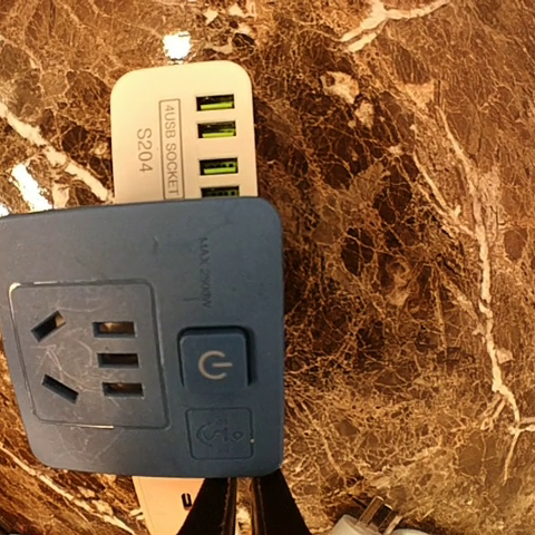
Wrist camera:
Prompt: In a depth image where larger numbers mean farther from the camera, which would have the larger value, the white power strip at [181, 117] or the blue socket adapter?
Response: The white power strip.

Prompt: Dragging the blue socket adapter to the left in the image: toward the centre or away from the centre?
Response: Away from the centre.

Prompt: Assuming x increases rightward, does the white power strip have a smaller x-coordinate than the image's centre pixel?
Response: Yes.

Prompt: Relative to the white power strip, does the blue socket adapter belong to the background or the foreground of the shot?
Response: The foreground.

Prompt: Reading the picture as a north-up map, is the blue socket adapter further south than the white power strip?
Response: Yes.

